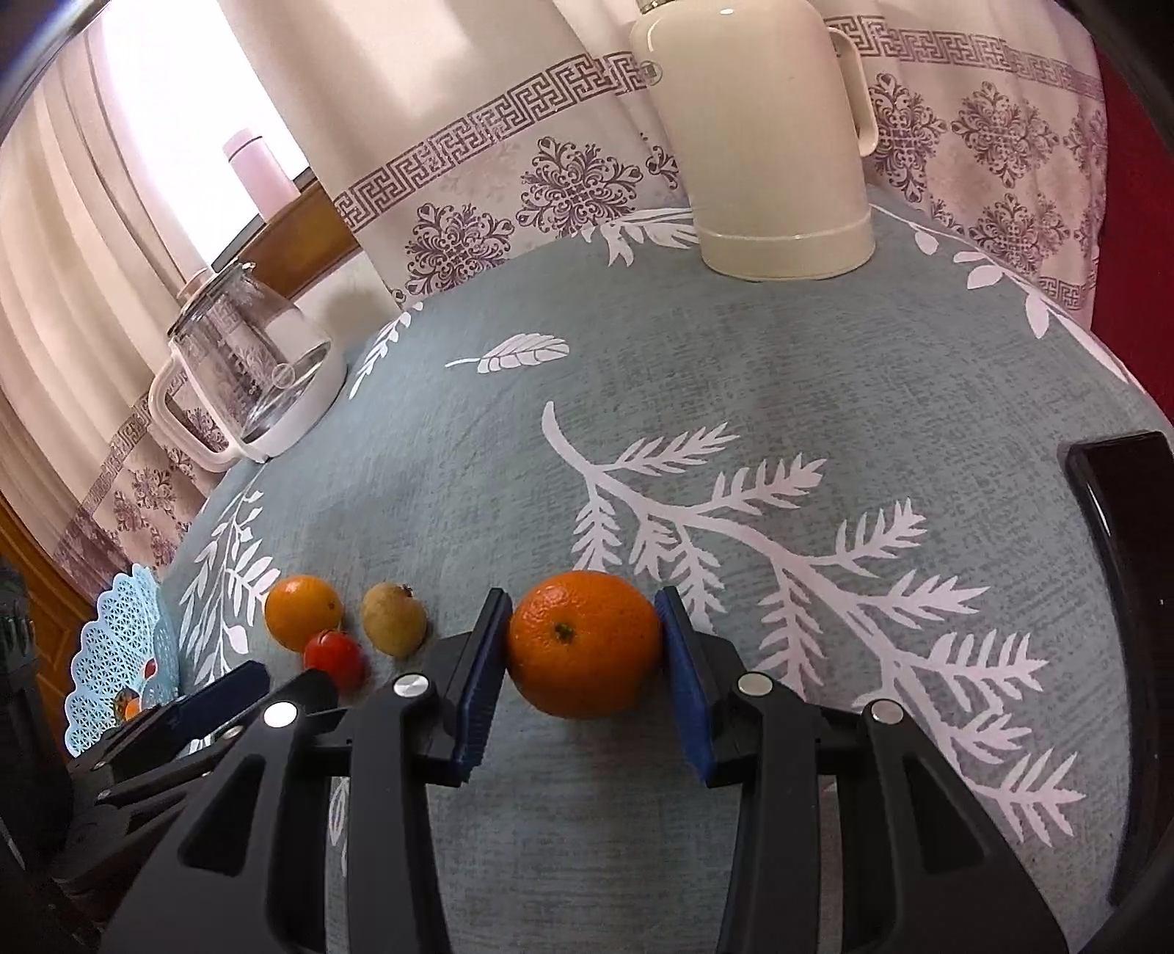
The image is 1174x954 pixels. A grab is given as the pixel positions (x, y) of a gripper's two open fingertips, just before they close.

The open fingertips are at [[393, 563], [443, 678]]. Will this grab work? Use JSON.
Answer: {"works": true}

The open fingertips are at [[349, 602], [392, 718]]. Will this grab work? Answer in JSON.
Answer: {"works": false, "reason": "slips"}

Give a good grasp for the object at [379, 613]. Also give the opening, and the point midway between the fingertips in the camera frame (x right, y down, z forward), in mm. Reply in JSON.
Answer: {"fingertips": [[372, 676], [433, 573]], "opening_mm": 50, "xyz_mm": [-71, 56, 162]}

